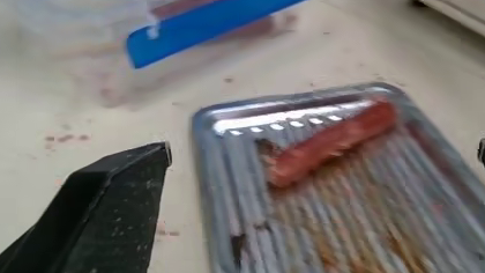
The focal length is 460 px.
From this photo, how wide is the sausage in cm? 1.6 cm
